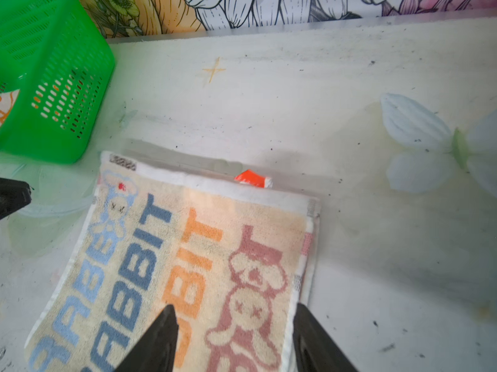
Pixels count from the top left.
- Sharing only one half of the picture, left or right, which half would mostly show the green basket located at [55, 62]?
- Left.
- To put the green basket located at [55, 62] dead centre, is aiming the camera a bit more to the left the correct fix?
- Yes.
